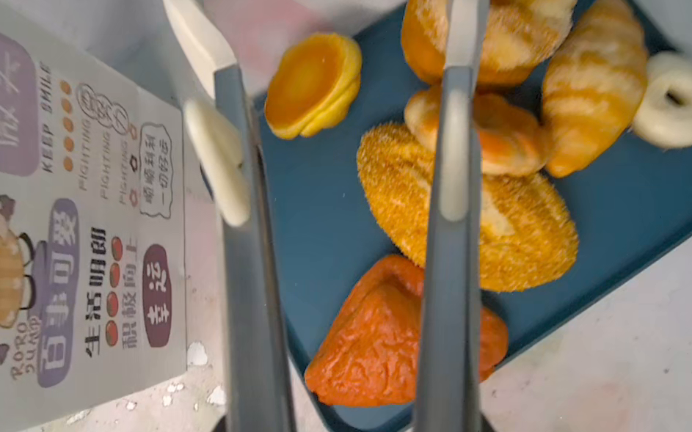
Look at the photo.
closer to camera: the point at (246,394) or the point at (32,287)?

The point at (246,394)

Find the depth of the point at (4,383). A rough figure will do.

25cm

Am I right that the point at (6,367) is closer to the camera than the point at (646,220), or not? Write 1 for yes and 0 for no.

1

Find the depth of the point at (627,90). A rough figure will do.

34cm

